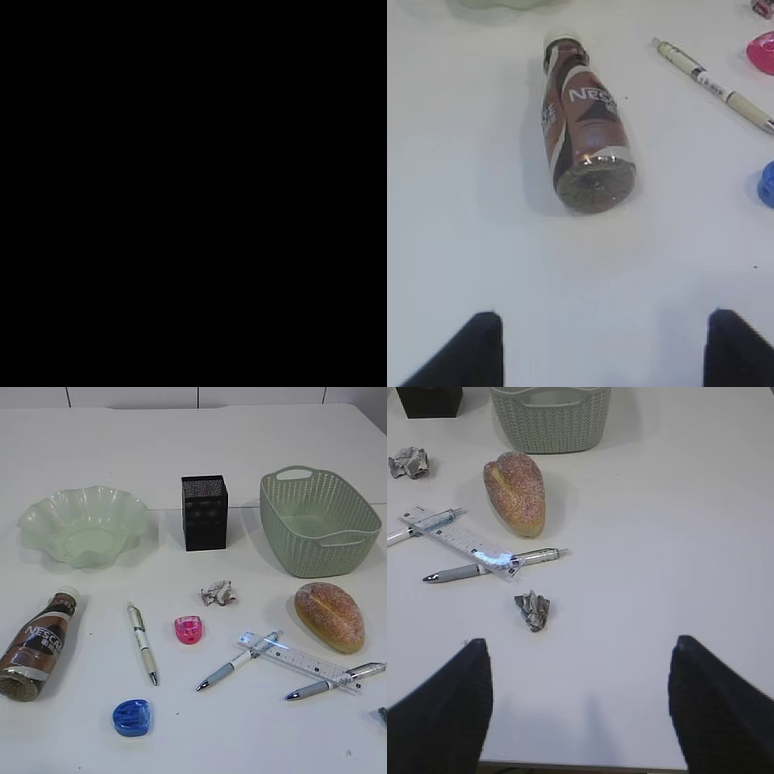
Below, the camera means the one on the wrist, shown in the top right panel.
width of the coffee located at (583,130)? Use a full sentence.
The coffee located at (583,130) is roughly 5.6 centimetres across.
